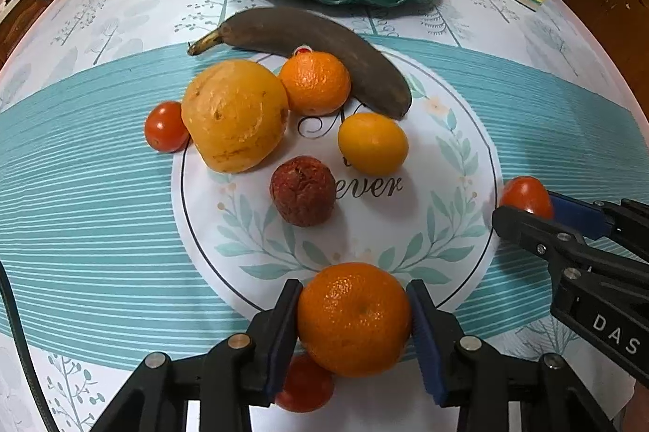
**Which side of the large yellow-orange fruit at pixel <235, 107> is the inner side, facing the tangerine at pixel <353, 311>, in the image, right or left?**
right

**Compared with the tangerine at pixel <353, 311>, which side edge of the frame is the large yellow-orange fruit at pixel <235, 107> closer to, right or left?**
left

